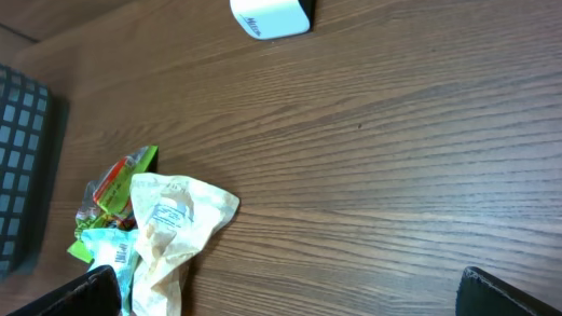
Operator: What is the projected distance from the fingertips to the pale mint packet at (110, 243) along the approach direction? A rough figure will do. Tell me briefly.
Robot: The pale mint packet at (110, 243): 271 millimetres.
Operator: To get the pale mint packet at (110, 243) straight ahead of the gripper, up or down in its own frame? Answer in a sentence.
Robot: It's down.
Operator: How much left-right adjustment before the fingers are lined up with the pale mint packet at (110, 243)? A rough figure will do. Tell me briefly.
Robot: Close to 217 millimetres to the left.
